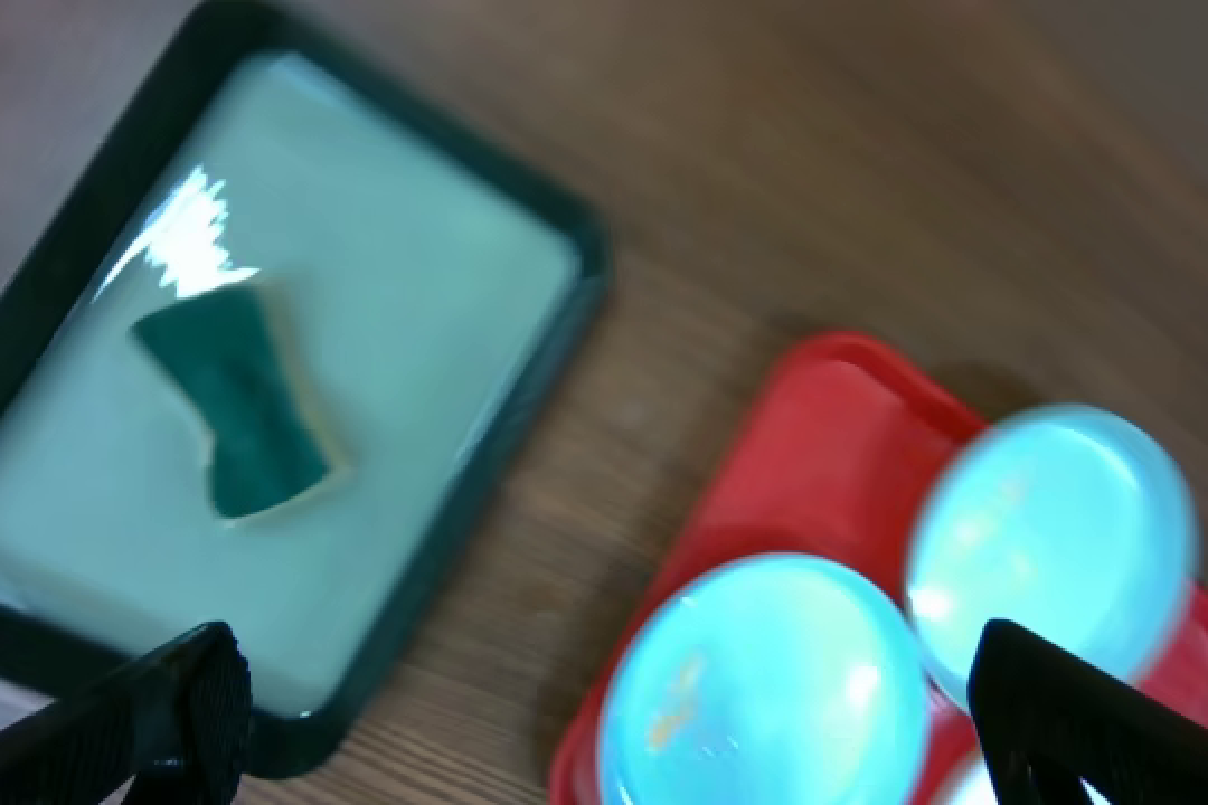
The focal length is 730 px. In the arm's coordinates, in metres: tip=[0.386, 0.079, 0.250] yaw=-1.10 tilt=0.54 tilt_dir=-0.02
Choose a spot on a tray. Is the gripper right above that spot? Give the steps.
Tray: pixel (855, 432)
Going straight down, the gripper lands at: (457, 484)
Error right in the image ≈ 0.211 m
Error up in the image ≈ 0.025 m
Image right, in the arm's axes = (cos(yaw), sin(yaw)) = (cos(-1.10), sin(-1.10)) = (0.454, -0.891)
Image up, in the arm's axes = (-sin(yaw), cos(yaw)) = (0.891, 0.454)
Move = error right × image right + error up × image up = 0.211 × (0.454, -0.891) + 0.025 × (0.891, 0.454) = (0.118, -0.177) m
New position = tip + move = (0.386, 0.079) + (0.118, -0.177) = (0.504, -0.098) m
Distance to move = √(0.118² + (-0.177)²) = 0.213 m
Lined up (within 0.02 m)? 0.213 ≥ 0.02, so no
